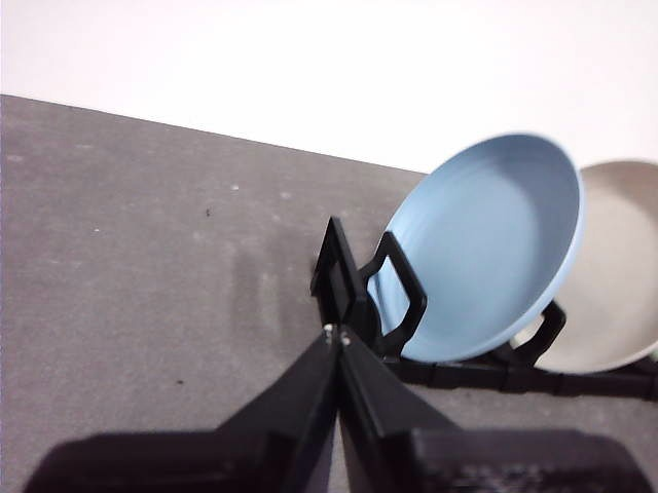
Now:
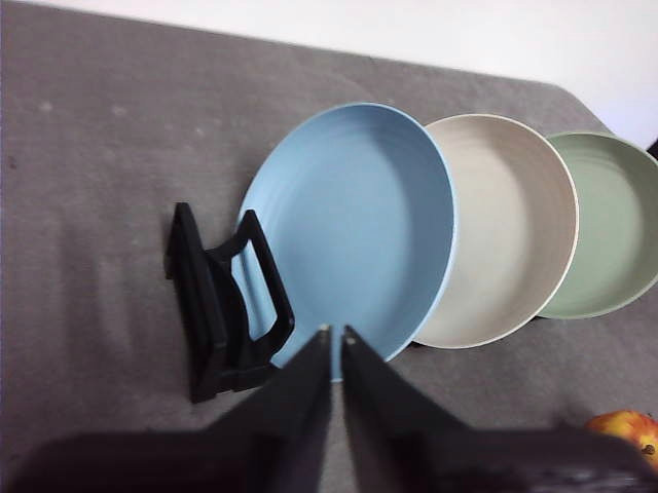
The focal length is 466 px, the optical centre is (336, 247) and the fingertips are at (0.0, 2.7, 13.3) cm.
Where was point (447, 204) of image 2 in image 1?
[573, 207]
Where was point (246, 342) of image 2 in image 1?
[378, 335]
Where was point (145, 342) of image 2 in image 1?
[291, 332]
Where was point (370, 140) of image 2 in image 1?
[504, 172]
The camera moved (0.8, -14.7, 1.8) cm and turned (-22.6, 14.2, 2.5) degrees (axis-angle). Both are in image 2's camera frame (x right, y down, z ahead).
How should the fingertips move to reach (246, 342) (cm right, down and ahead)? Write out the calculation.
In image 1: (378, 335)
Lens distortion: small
Corrected for the turn = (378, 335) rotated by (22.6, -14.2, -2.5) degrees = (260, 148)
Parallax in y = 148 - 342 = -194 px
Pixels from centre = 148 - 247 = -99 px
Depth = (focal length · move down - pixels from centre · move ahead) / parallax = (466 · (-14.7) - (-99) · 1.8) / (-194) = (-6850.2 - (-178.2)) / (-194) = -6672 / (-194) = 34.4 cm
Right of the camera = (x - centre x) · depth / focal length = (246 - 336) · 34.4 / 466 = -6.6 cm
Down from the camera = (y - centre y) · depth / focal length = (342 - 247) · 34.4 / 466 = 7.0 cm
From the fingertips = (right, down, depth) - fingertips = (-6.6, 7.0, 34.4) - (0.0, 2.7, 13.3) = (-6.6, 4.3, 21.1) cm
Between the fingers? no
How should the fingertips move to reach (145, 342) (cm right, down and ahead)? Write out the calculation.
In image 1: (291, 332)
Lens distortion: small
Corrected for the turn = (291, 332) rotated by (22.6, -14.2, -2.5) degrees = (167, 149)
Parallax in y = 149 - 342 = -193 px
Pixels from centre = 149 - 247 = -98 px
Depth = (focal length · move down - pixels from centre · move ahead) / parallax = (466 · (-14.7) - (-98) · 1.8) / (-193) = (-6850.2 - (-176.4)) / (-193) = -6673.8 / (-193) = 34.6 cm
Right of the camera = (x - centre x) · depth / focal length = (145 - 336) · 34.6 / 466 = -14.2 cm
Down from the camera = (y - centre y) · depth / focal length = (342 - 247) · 34.6 / 466 = 7.1 cm
From the fingertips = (right, down, depth) - fingertips = (-14.2, 7.1, 34.6) - (0.0, 2.7, 13.3) = (-14.2, 4.4, 21.3) cm
Between the fingers? no
